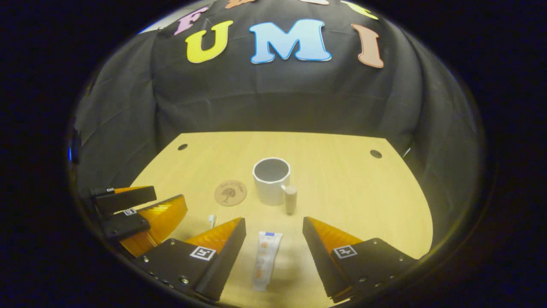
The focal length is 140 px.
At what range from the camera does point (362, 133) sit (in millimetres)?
648

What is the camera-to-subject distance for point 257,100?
657mm

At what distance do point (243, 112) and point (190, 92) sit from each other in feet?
1.341

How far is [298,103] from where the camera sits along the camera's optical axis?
2.062ft

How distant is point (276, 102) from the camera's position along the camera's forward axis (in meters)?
0.648

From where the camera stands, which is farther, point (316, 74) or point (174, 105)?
point (174, 105)

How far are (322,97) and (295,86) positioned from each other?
142 mm

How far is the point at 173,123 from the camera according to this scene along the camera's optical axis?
2.700ft

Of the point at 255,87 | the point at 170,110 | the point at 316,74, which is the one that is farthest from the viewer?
the point at 170,110

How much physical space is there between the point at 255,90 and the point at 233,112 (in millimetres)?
190

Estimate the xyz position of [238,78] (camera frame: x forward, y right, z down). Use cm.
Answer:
(59.1, -16.1, -53.3)

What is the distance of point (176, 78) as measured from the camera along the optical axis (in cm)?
59.8

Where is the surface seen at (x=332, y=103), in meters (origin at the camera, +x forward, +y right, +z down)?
(0.588, 0.313, -0.360)

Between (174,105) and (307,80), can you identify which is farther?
(174,105)

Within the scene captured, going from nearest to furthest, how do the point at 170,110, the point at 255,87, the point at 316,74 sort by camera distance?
the point at 316,74 < the point at 255,87 < the point at 170,110

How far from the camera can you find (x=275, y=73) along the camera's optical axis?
549 mm

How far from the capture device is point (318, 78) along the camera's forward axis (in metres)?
0.522

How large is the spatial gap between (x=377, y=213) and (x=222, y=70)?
976 mm

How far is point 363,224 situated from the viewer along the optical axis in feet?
0.925

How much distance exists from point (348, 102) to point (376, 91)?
20.1 centimetres

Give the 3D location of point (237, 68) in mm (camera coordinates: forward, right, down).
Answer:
(550, -167, -586)

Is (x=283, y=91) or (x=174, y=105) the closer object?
(x=283, y=91)

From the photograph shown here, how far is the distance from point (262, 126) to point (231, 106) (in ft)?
0.724
